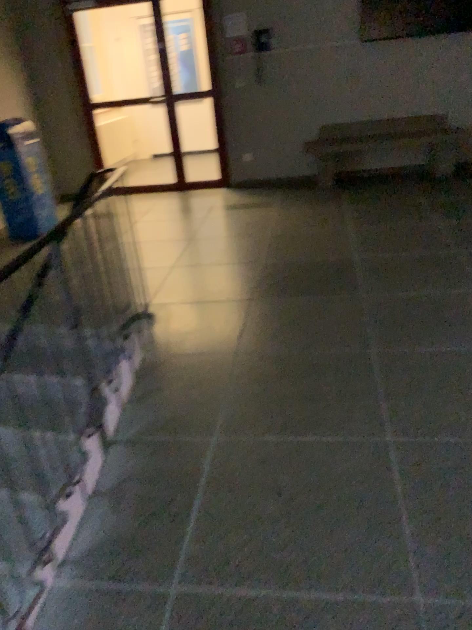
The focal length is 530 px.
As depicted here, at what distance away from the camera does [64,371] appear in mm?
3143

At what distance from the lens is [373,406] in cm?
223

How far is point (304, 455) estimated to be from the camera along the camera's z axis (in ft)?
6.55

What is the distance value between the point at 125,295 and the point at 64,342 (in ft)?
1.73

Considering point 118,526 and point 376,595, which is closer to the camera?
point 376,595

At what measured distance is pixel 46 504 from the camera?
281 cm

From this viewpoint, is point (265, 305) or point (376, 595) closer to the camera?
point (376, 595)

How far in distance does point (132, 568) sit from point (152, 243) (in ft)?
11.0

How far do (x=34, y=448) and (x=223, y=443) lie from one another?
135 centimetres

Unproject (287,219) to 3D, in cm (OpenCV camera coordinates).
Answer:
(49, -84, 495)

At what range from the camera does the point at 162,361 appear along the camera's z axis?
9.10 feet

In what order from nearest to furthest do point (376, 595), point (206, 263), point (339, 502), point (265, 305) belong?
point (376, 595) < point (339, 502) < point (265, 305) < point (206, 263)

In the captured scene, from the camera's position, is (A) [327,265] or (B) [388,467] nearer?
(B) [388,467]

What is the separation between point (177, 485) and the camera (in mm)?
1930

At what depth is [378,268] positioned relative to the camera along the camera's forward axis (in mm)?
3590

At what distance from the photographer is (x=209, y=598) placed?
1500 millimetres

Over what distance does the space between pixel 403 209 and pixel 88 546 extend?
4.05 m

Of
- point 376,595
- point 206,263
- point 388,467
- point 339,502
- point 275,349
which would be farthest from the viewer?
point 206,263

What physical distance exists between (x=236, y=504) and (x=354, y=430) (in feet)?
1.90

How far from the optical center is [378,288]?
10.8 ft

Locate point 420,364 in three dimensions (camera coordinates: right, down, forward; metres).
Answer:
(0.87, 0.26, 2.49)

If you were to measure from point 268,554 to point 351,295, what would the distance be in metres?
1.93

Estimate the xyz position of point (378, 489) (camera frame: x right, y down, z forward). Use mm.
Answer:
(491, 620, 1802)
